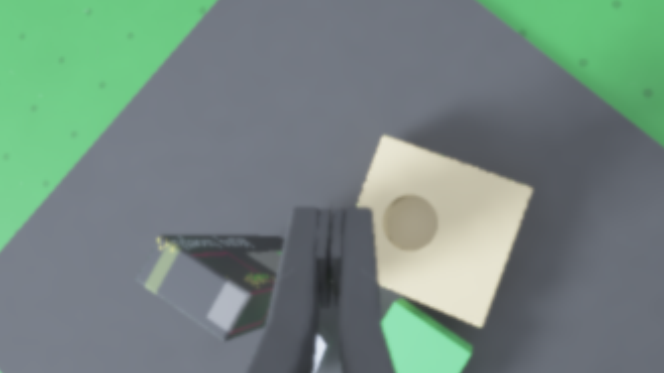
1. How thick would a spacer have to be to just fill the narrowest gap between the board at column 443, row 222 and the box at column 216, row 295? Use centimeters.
0.5
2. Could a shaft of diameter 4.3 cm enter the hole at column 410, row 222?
no
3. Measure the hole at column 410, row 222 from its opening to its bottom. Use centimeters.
1.2
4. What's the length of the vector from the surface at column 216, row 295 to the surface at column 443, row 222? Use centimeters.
11.2
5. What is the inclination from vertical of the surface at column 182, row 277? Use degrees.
90
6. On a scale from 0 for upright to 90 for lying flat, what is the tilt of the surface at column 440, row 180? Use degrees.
90
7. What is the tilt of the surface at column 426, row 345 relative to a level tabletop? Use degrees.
0
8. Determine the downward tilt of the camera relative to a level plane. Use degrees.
74
